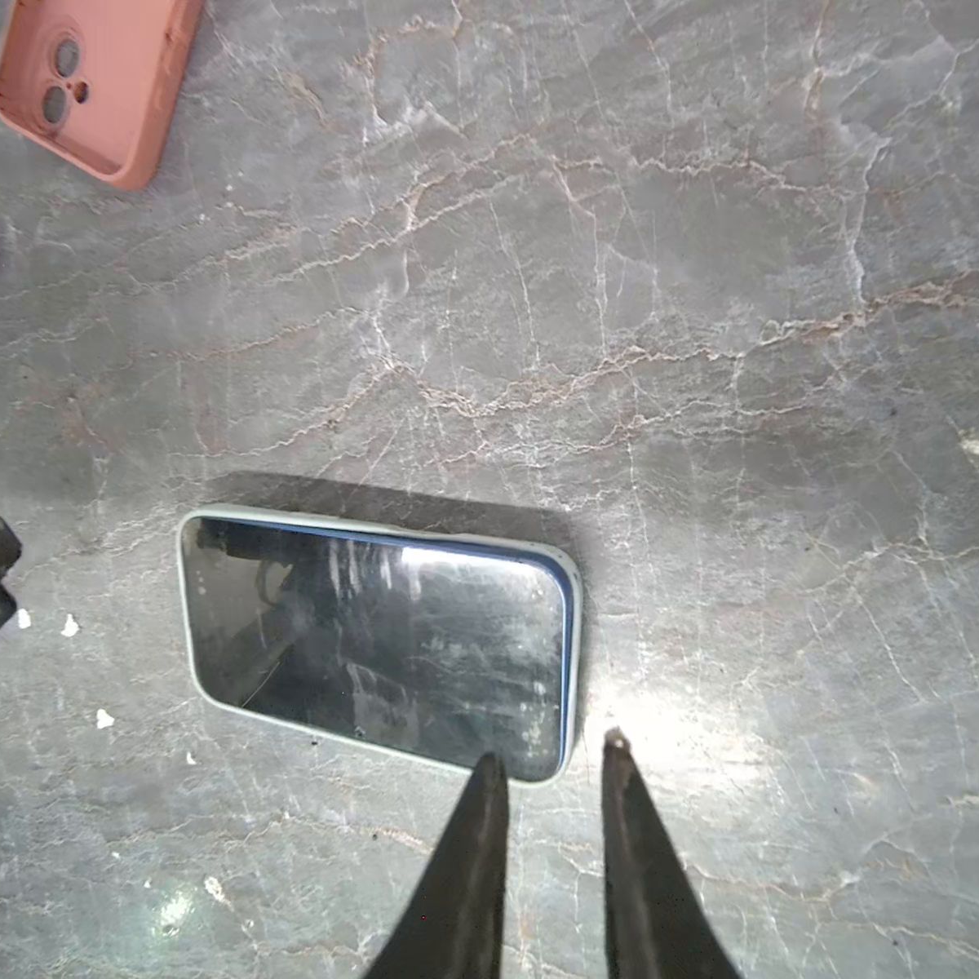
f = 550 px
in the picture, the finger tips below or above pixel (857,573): Below.
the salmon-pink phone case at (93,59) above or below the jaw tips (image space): Above.
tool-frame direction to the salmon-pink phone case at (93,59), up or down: Up.
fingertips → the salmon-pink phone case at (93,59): 11.5 in.
